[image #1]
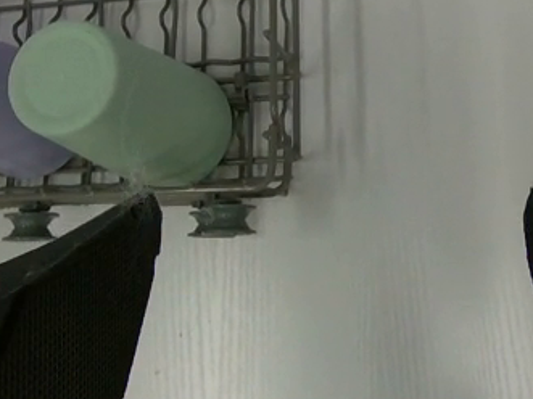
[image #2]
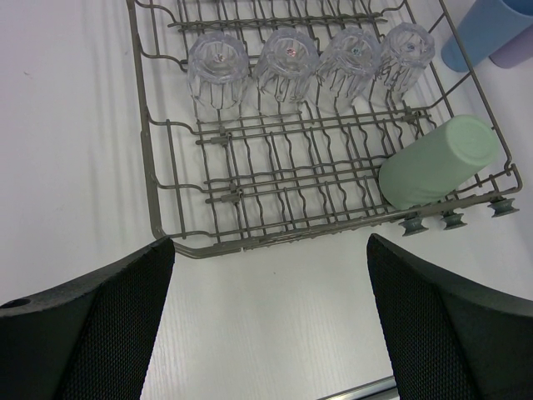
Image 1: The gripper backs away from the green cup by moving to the right.
